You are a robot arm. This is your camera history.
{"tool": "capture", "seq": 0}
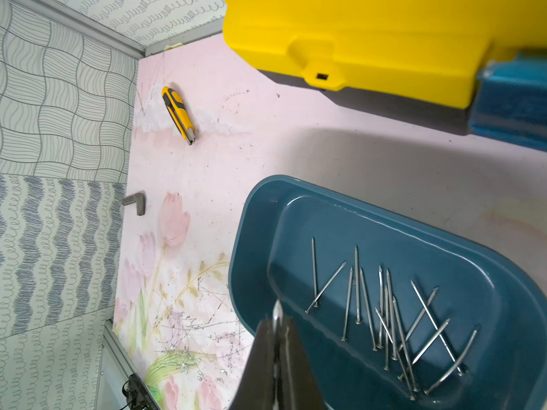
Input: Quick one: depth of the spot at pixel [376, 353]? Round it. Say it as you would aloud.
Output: Twenty-three centimetres
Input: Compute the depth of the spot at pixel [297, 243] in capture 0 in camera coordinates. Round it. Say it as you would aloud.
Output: Twenty-nine centimetres
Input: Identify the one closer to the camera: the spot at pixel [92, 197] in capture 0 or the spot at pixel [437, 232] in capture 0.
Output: The spot at pixel [437, 232] in capture 0
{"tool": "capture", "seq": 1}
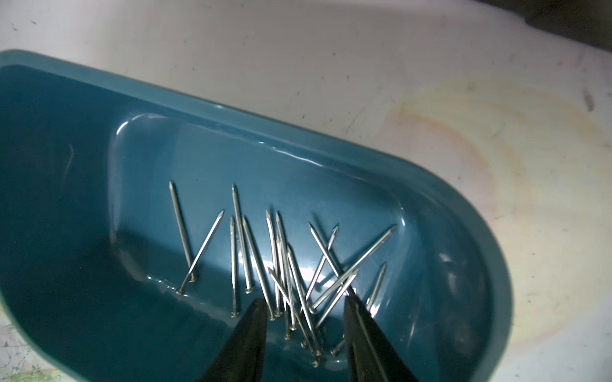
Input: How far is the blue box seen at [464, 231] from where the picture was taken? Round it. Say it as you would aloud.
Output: Six centimetres
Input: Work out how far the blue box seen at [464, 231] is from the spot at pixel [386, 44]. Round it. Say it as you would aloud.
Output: Ten centimetres
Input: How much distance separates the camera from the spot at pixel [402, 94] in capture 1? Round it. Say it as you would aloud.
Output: Twelve centimetres
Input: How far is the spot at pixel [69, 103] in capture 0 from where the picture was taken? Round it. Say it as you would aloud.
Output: Fifty-three centimetres
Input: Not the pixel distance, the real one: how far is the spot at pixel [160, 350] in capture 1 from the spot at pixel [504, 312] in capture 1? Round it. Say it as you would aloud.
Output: Nineteen centimetres
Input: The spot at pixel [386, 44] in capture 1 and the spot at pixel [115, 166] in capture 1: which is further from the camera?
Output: The spot at pixel [115, 166] in capture 1
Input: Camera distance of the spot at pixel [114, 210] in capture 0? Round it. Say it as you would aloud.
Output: Sixty-five centimetres
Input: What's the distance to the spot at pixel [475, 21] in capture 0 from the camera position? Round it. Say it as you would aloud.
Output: Seven centimetres
